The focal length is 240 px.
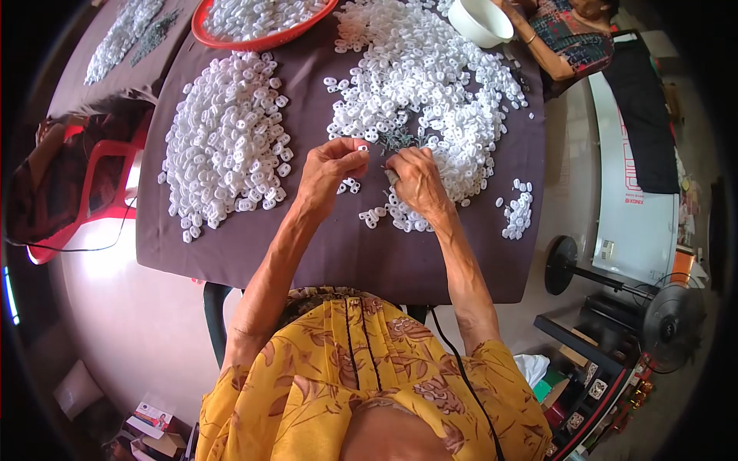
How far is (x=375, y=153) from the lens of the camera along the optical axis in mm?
378

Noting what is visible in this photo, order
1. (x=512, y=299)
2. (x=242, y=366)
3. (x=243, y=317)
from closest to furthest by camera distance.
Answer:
(x=242, y=366), (x=243, y=317), (x=512, y=299)

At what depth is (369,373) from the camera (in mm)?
222

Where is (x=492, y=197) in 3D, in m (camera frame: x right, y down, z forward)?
(0.265, -0.083, 0.444)

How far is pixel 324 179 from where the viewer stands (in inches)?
10.69

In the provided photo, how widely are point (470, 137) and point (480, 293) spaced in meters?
0.28

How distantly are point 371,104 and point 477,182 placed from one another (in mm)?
248

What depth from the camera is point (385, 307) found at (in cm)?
34.5

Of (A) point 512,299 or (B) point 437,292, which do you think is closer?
(B) point 437,292

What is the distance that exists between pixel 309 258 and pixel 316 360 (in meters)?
0.19

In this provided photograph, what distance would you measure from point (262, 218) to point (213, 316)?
9.09 inches

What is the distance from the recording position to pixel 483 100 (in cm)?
39.1

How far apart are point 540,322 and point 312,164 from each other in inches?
64.89

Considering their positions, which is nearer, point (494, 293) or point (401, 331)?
point (401, 331)

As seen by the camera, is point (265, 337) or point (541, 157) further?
point (541, 157)

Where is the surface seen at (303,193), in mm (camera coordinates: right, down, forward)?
(-76, -52, 273)

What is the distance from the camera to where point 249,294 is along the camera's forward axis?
283 mm

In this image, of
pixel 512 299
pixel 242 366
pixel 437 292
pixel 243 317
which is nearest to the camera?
pixel 242 366

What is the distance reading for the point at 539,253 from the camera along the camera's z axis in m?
1.16

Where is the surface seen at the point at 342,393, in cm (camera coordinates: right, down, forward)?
(-2.0, 13.4, 16.9)

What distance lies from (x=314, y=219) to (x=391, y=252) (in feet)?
0.56

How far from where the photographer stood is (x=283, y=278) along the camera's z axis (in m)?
0.30

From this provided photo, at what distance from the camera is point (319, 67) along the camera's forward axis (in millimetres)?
328
